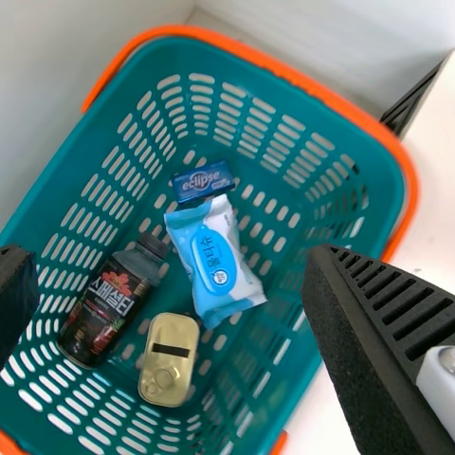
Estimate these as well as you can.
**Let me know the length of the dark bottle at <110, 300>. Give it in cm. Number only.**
16.1

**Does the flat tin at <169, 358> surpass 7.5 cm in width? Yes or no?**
no

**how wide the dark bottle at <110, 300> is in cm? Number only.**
5.9

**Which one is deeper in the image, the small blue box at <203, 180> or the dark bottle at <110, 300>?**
small blue box

